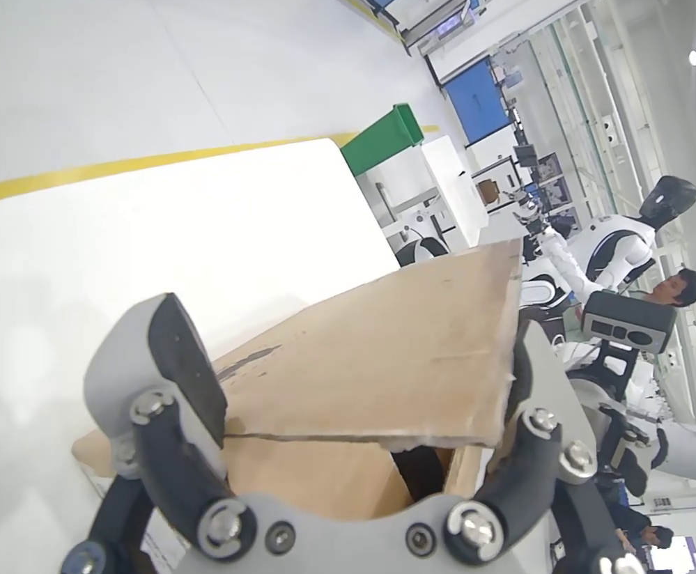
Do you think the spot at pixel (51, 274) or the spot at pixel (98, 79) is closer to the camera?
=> The spot at pixel (51, 274)
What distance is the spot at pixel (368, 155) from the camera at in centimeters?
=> 208.7 centimetres
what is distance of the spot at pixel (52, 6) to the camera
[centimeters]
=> 96.3 centimetres
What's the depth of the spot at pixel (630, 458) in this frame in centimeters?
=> 23.5 centimetres
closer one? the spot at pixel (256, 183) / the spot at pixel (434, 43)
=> The spot at pixel (256, 183)
